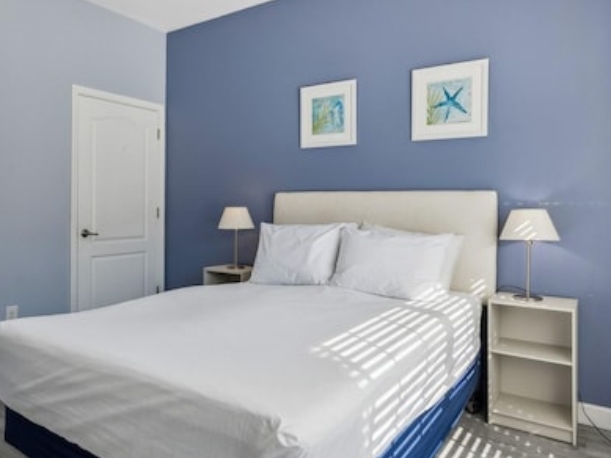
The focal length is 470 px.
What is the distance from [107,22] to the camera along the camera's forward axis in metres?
3.81

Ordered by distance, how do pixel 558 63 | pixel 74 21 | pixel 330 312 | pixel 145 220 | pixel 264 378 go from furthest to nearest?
pixel 145 220, pixel 74 21, pixel 558 63, pixel 330 312, pixel 264 378

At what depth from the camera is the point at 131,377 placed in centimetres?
144

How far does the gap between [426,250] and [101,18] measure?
128 inches

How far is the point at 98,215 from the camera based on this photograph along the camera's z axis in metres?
3.84

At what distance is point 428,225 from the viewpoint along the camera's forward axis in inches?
120

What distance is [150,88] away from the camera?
425 cm

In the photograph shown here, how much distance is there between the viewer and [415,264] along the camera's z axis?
2.66m

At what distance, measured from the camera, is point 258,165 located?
154 inches

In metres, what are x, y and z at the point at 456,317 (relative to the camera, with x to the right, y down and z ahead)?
(0.72, 0.43, 2.36)

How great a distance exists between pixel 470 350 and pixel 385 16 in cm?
226

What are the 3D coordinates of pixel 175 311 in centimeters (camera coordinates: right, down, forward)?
(-63, 39, 222)

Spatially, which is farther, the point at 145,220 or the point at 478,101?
the point at 145,220

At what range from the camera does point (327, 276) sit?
2950 millimetres

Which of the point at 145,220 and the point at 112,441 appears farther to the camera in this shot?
the point at 145,220

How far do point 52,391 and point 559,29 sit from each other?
10.1ft

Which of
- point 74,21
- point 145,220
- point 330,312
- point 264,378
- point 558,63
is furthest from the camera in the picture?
point 145,220

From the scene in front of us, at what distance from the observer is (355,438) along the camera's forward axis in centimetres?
134

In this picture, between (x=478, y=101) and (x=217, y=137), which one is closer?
(x=478, y=101)

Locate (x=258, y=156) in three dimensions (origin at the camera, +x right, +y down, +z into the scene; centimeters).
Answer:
(-41, -62, 391)

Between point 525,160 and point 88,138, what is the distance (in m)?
3.22

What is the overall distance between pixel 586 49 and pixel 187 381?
2681 mm

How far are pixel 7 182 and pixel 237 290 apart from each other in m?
1.92
